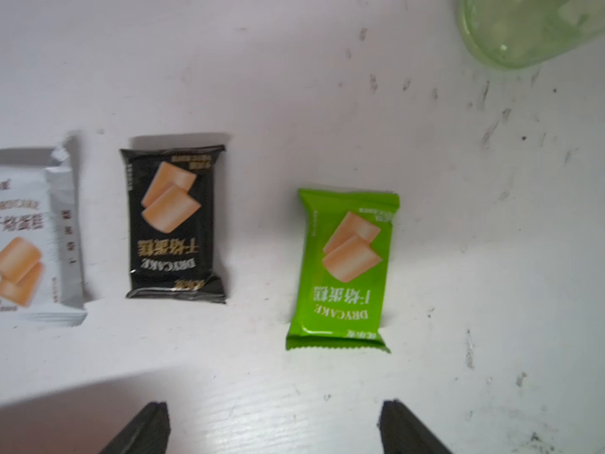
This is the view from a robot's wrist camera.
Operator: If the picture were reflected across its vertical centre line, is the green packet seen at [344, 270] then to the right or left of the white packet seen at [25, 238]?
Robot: Left
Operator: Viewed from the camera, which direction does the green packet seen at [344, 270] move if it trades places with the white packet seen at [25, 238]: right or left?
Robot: Left
